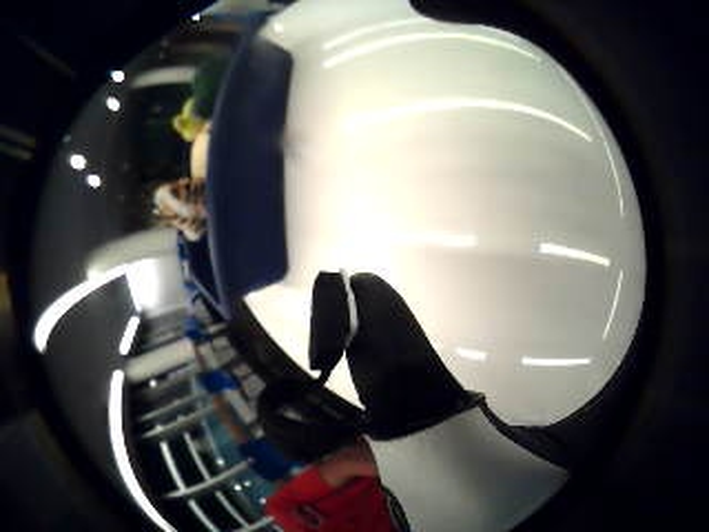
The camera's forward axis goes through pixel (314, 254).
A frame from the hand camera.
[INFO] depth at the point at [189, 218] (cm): 19.1
